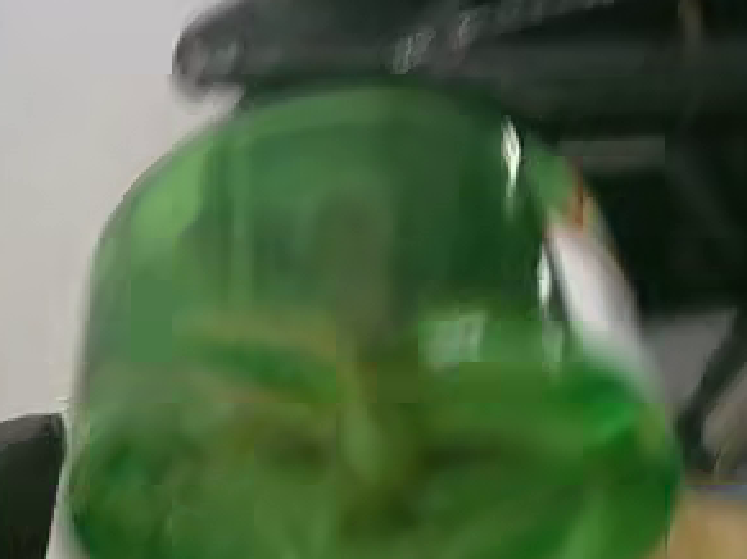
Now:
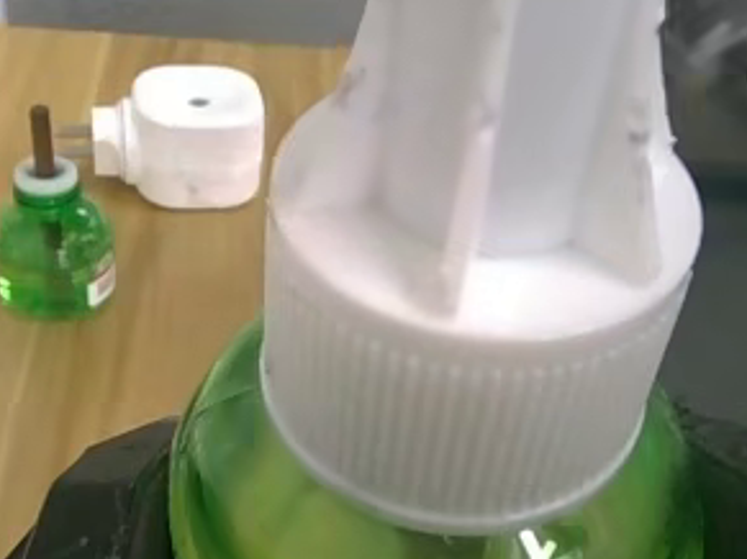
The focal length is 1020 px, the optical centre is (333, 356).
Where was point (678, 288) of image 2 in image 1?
moved
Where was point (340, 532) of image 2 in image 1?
moved
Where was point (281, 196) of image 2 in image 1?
moved
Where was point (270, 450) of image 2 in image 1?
moved
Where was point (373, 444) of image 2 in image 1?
moved
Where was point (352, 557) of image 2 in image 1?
moved
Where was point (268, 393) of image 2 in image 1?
moved
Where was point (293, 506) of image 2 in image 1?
moved
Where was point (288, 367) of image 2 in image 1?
moved
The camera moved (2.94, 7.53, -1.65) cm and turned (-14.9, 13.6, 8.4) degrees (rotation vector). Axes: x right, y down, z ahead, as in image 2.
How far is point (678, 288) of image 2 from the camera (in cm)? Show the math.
Match in image 1: it moved, so can't triangulate
Depth: about 5.9 cm
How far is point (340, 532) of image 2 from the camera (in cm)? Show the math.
Match in image 1: it moved, so can't triangulate
Depth: about 6.7 cm
